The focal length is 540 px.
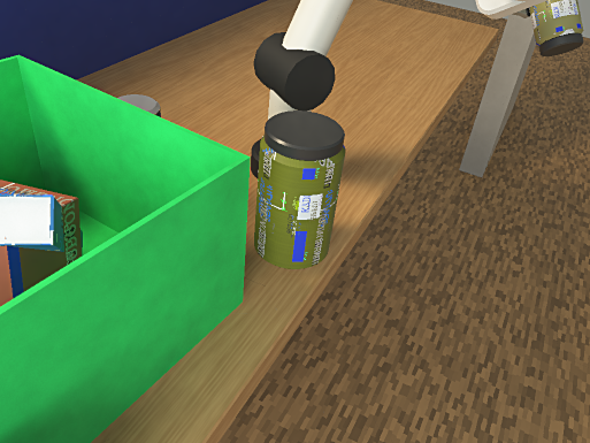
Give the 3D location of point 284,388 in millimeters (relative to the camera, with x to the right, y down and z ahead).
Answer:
(-26, 421, 1378)

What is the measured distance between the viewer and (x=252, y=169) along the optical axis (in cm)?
73.1

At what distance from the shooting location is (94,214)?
24.53 inches

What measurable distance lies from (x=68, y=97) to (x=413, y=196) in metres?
1.74

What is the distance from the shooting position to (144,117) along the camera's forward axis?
1.617 ft

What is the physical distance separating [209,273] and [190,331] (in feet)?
0.19

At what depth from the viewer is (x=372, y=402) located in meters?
1.37

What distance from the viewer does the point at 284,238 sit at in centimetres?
56.4

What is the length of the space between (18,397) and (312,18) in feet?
1.57

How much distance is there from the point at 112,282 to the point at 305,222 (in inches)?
9.14

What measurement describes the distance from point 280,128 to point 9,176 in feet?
1.04

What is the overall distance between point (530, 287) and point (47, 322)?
171.9cm

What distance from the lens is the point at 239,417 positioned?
130.4 centimetres

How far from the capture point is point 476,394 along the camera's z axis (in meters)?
1.42

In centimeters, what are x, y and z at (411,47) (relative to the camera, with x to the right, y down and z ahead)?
(26.2, -39.2, 121.7)

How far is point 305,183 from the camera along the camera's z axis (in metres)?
0.52

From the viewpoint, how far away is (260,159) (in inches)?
21.31

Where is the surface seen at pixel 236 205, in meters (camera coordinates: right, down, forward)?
(-0.050, -0.014, 0.461)
